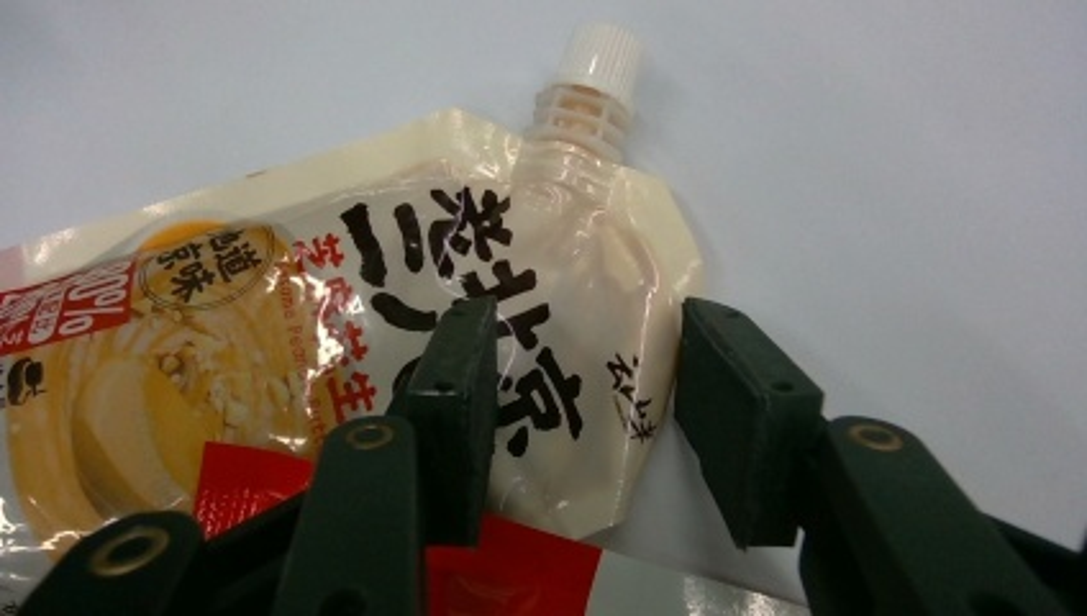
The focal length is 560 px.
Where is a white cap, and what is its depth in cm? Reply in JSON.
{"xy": [601, 57], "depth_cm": 11.6}
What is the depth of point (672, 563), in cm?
10.0
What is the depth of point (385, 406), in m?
0.100
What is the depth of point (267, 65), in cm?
14.4
